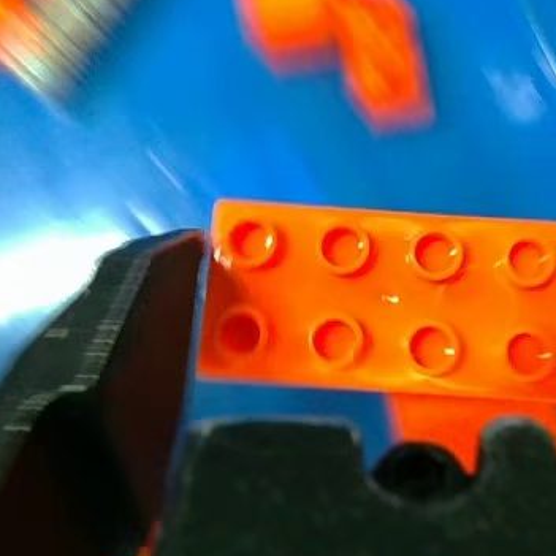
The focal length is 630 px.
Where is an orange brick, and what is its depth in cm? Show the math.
Position in the image: (350, 298)
Opposite edges: (381, 389), (393, 212)
Apparent size = √((393 - 381)² + (389 - 212)²) = 177 px
Actual size ≈ 2.8 cm
Depth = focal length × actual size / apparent size = 630 × 2.8 / 177 = 10.0 cm
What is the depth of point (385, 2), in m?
0.15
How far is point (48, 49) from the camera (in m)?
0.14
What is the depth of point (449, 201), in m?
0.14
